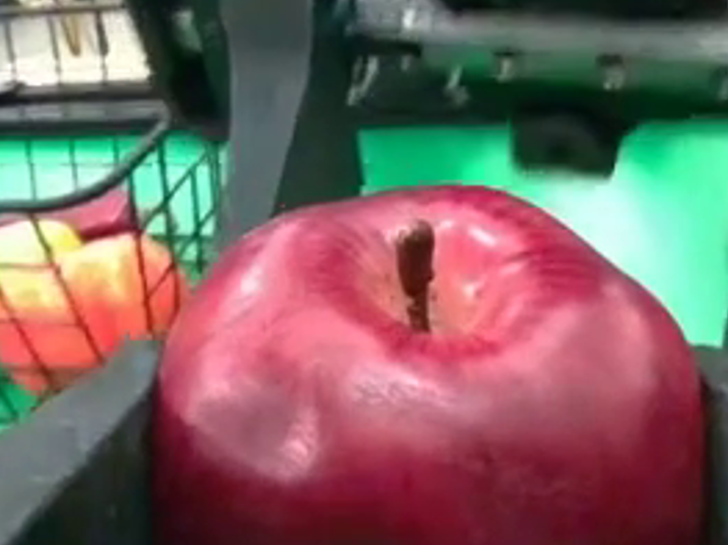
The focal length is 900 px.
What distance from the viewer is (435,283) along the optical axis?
104mm

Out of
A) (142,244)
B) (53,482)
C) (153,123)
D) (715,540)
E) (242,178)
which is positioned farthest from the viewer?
(153,123)

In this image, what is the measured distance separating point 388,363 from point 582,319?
0.85 inches

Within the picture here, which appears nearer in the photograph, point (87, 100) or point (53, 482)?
point (53, 482)

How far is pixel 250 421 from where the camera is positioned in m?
0.09

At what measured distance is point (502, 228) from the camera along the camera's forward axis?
0.11 meters

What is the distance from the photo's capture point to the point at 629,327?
94 mm

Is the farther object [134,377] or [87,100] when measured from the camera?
[87,100]

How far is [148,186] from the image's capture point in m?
0.55

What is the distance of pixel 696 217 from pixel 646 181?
45 mm

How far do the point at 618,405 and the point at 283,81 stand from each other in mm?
93

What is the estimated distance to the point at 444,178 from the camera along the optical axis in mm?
527

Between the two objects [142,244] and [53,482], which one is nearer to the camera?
[53,482]

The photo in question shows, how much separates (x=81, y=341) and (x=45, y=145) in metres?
0.34

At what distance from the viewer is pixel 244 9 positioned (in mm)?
162

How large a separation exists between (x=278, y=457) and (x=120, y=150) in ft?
1.83

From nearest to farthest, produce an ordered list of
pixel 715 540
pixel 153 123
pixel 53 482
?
pixel 53 482, pixel 715 540, pixel 153 123

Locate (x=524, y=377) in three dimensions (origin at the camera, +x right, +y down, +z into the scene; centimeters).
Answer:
(1.5, 1.0, 8.6)

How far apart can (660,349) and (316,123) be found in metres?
0.09

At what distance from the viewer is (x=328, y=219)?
0.346 ft

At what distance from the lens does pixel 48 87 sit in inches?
27.39

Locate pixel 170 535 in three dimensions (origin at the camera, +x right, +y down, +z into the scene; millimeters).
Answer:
(-20, 26, 91)

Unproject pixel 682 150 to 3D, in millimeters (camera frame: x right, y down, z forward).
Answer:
(184, -71, 522)
